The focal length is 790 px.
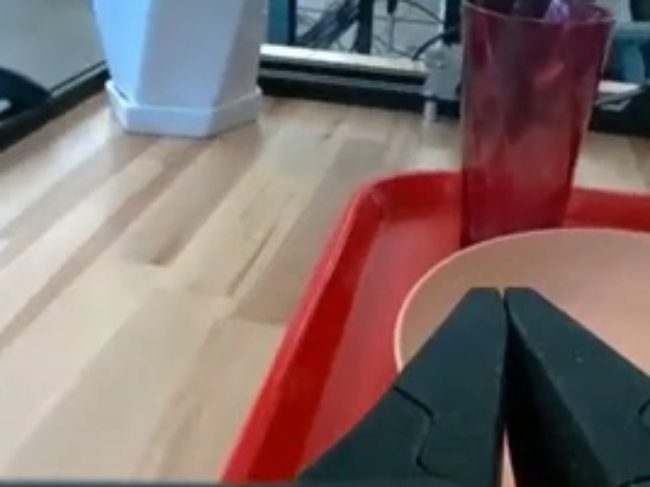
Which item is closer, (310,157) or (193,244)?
(193,244)

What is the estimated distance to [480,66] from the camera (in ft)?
1.45

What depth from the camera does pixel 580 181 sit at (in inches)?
24.60

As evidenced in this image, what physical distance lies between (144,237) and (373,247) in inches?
5.73

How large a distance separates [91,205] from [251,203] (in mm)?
107

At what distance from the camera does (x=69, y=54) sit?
3640mm

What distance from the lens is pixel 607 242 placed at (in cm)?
45.2

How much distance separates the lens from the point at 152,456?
13.79 inches

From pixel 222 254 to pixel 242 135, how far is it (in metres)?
0.21

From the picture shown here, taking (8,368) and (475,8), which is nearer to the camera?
(8,368)

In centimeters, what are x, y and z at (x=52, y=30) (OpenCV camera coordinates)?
(-130.7, -104.0, 397.3)

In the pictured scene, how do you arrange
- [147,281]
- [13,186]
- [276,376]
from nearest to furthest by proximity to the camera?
[276,376], [147,281], [13,186]

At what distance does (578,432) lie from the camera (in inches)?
2.67

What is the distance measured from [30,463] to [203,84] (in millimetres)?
385

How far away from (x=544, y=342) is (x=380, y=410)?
0.079 ft

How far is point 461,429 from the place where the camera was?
6.6 centimetres

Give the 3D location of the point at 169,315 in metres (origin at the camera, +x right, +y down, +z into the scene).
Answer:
(-0.082, 0.038, 0.444)

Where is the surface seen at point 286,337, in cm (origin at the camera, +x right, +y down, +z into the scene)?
(-1.7, 4.5, 39.6)

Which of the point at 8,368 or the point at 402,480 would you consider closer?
the point at 402,480

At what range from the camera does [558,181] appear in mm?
466

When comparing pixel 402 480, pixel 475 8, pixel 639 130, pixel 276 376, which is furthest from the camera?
pixel 639 130

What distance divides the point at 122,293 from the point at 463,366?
40.5 centimetres

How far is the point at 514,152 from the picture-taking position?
0.45 m
